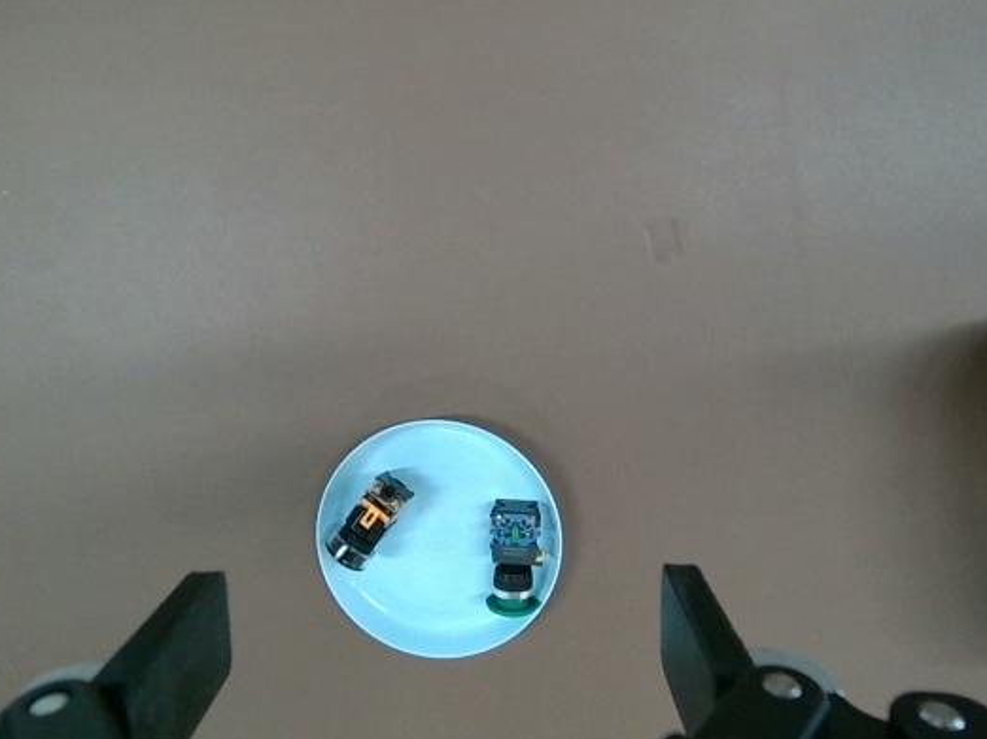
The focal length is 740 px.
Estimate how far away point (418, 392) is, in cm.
55.2
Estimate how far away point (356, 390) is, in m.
0.556
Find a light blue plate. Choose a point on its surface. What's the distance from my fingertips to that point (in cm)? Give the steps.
Where the fingertips would meet: pixel (449, 581), depth: about 16.4 cm
Light blue plate: pixel (420, 590), depth: about 56.3 cm
Forward = object depth - fingertip depth = 56.3 - 16.4 = 39.9 cm
Right of the fingertips: about -4.7 cm
Down from the fingertips: about 15.8 cm
Straight-line distance = sqrt(forward^2 + right^2 + down^2) = sqrt(39.9^2 + (-4.7)^2 + 15.8^2) = 43.2 cm
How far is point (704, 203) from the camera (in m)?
0.521
